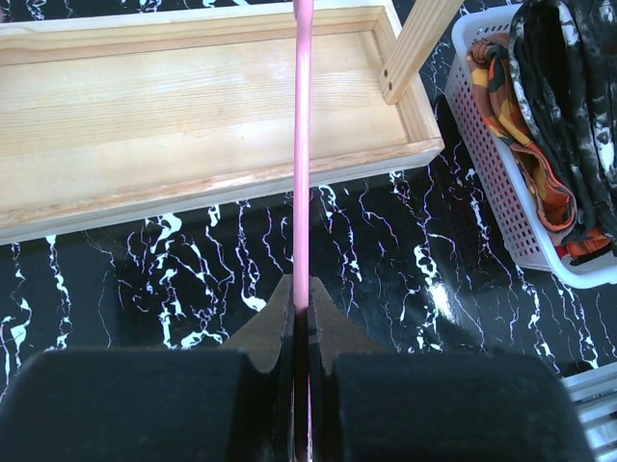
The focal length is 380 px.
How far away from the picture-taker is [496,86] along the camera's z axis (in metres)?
0.381

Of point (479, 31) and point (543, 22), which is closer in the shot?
point (543, 22)

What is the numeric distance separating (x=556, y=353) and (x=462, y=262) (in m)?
0.166

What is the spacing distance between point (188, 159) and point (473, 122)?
0.359m

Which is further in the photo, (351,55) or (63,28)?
(351,55)

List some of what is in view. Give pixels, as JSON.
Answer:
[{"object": "thin pink hanger", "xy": [303, 144]}]

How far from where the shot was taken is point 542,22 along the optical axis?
0.365 metres

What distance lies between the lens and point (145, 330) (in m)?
0.404

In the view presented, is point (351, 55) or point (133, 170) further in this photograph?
point (351, 55)

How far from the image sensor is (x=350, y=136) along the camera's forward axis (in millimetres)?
498

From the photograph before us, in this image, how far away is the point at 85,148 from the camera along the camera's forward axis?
0.437 meters

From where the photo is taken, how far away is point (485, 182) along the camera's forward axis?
1.623ft

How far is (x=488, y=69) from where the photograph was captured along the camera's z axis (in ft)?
1.289

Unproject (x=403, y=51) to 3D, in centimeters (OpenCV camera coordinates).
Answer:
(11.3, -22.2, 45.2)

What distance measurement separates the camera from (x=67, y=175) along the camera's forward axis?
42.6cm

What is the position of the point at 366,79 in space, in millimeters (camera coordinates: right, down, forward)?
(80, -218, 525)

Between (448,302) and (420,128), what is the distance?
22.3cm

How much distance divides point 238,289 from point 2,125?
332 millimetres
